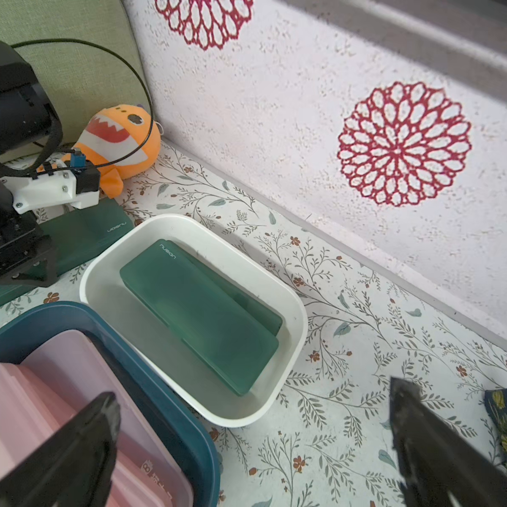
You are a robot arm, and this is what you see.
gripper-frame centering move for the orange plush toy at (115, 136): 0.215 metres left, then 0.038 metres up.
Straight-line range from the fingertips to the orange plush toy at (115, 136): 0.447 metres.
